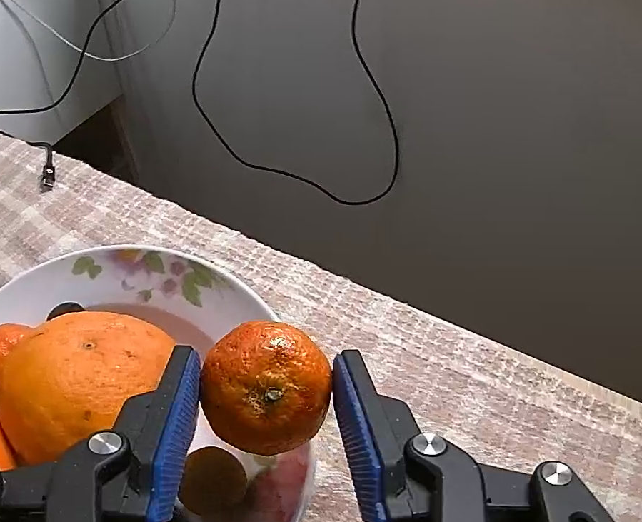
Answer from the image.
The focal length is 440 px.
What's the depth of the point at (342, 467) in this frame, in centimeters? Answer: 16.8 centimeters
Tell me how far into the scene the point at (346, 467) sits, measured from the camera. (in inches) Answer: 6.6 inches
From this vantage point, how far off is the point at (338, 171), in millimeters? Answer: 536 millimeters
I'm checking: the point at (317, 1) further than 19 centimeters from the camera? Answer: yes
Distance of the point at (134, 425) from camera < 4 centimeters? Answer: no
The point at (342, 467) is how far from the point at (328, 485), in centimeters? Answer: 1.0 centimeters
